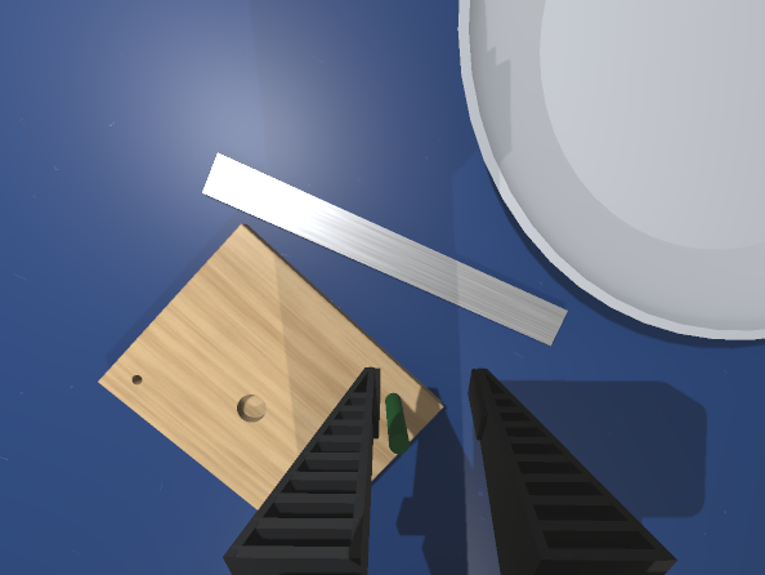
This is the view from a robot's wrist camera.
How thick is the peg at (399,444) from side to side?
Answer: 0.7 cm
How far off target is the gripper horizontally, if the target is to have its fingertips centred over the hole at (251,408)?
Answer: 7.5 cm
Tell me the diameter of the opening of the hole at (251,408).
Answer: 1.3 cm
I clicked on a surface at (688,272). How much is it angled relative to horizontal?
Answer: 22 deg
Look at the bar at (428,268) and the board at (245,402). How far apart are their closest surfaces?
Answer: 0.5 cm
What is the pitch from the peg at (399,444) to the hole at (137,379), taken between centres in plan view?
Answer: 11.0 cm
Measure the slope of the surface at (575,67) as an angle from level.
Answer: 0 deg
